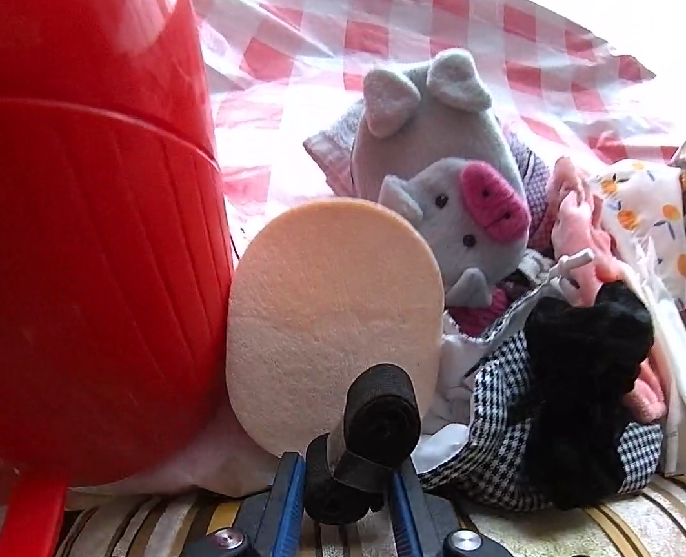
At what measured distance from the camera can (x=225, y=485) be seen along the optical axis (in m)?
0.136

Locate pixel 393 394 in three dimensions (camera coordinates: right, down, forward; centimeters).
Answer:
(1.3, 3.1, 10.2)

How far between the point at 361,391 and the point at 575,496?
8.7 centimetres

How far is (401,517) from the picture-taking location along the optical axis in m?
0.081

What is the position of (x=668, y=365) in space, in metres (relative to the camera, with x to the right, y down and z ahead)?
(0.168, 0.035, 0.152)

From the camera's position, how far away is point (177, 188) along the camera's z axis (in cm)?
8.2

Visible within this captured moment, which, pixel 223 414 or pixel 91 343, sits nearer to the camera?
pixel 91 343

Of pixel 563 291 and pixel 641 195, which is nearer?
pixel 563 291

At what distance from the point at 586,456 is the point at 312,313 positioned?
0.109 meters

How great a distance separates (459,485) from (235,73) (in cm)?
38.9

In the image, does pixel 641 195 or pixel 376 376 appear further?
pixel 641 195

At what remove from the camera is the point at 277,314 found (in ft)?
0.437

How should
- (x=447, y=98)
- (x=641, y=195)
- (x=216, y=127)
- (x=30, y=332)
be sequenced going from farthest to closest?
(x=216, y=127) > (x=641, y=195) > (x=447, y=98) > (x=30, y=332)

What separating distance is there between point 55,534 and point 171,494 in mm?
68

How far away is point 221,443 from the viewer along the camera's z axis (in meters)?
0.139

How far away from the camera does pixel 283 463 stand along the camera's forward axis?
0.105m

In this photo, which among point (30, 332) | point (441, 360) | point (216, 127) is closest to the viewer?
point (30, 332)

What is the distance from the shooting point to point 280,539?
0.235 ft

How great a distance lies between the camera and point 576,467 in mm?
107

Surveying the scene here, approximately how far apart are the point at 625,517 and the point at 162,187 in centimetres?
19.7

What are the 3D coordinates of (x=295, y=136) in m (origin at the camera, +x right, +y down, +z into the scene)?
(-0.037, -0.114, 0.302)

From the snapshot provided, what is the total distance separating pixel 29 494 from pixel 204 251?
3.58 inches

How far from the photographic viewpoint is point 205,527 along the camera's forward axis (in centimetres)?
12.0
